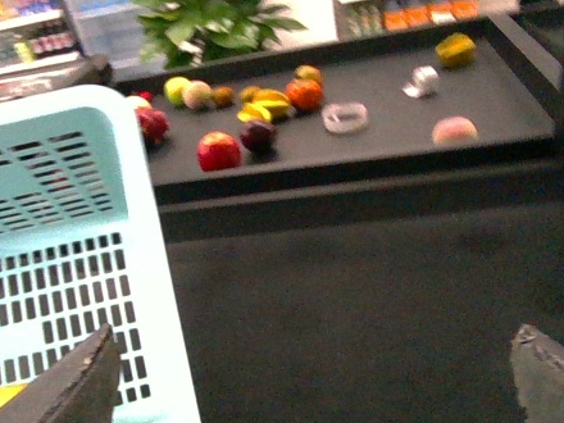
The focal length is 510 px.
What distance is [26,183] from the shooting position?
16.03 inches

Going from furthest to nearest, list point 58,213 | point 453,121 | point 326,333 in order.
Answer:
1. point 453,121
2. point 326,333
3. point 58,213

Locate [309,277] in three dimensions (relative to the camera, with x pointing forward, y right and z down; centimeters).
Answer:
(76.5, 4.1, 9.9)

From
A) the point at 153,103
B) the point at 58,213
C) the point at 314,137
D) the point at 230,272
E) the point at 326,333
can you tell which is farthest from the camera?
the point at 153,103

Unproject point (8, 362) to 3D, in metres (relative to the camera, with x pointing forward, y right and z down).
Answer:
(0.471, -0.261, 0.144)

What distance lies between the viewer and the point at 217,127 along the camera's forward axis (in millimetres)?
1282

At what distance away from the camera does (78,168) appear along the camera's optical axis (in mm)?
408

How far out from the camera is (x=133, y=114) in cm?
35.0

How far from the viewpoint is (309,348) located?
657mm

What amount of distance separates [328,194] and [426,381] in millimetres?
342

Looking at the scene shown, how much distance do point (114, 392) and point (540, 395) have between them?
7.6cm

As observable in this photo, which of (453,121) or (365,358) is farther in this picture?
(453,121)

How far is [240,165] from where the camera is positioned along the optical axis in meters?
1.104

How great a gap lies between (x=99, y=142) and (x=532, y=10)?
53.78 inches

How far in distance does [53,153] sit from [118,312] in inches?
7.26

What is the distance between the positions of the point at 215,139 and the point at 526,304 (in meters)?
0.671

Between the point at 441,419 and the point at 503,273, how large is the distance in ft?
0.806

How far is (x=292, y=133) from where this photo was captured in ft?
3.871

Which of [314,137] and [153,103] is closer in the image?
[314,137]

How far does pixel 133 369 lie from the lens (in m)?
0.468

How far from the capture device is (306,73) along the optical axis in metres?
1.313

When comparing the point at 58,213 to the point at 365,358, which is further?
the point at 365,358

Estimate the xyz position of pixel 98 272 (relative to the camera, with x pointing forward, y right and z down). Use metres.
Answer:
(0.505, -0.185, 0.061)
